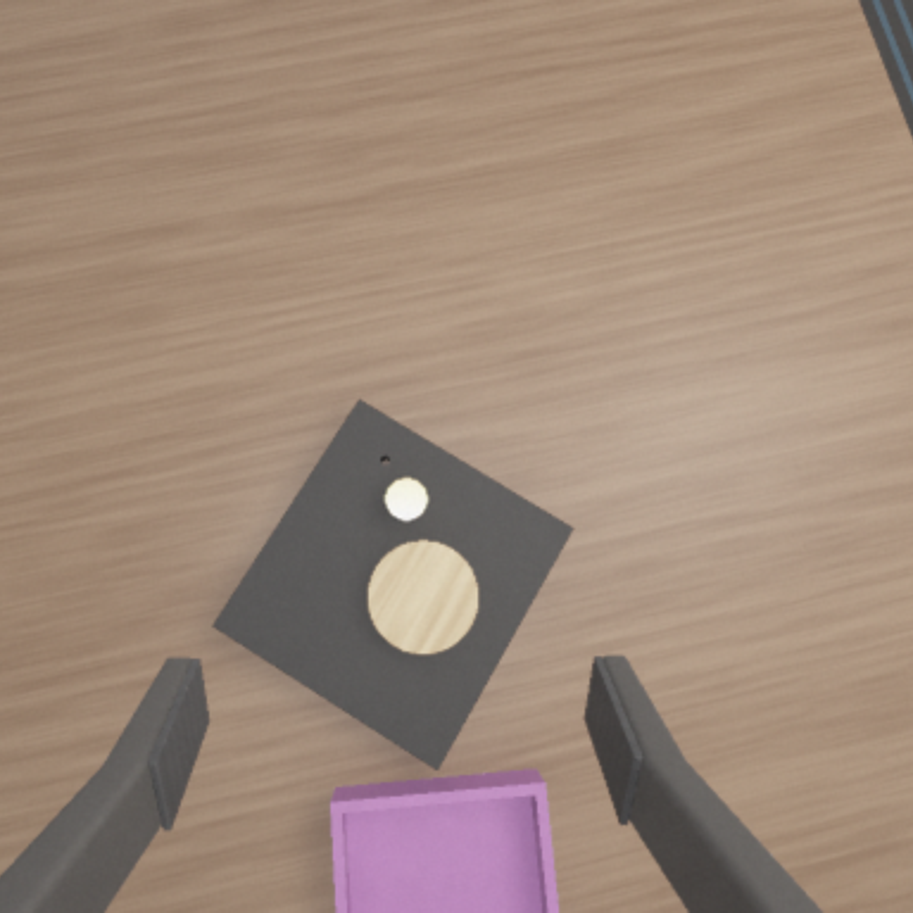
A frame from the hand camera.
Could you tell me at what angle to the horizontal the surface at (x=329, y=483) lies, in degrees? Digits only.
0
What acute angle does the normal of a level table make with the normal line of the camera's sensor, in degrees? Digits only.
11
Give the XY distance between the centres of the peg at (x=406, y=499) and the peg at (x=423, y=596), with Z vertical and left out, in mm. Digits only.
45
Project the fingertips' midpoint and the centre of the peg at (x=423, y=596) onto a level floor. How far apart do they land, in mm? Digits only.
13
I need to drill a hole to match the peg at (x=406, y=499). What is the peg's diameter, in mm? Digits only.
18
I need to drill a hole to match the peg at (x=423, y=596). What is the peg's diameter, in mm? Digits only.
50
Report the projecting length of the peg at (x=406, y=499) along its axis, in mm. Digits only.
11
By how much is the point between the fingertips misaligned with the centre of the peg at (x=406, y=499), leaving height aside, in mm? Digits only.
53
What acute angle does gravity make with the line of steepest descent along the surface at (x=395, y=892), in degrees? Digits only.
90
